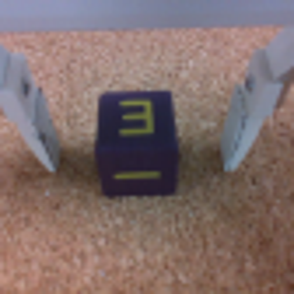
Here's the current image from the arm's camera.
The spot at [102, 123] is four centimetres above the table.
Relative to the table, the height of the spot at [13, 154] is zero centimetres.
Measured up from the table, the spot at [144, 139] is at three centimetres.
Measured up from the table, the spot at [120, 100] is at three centimetres.
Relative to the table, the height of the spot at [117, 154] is three centimetres.
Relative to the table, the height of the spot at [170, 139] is three centimetres.
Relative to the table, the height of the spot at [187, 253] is zero centimetres.
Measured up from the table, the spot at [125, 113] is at three centimetres.
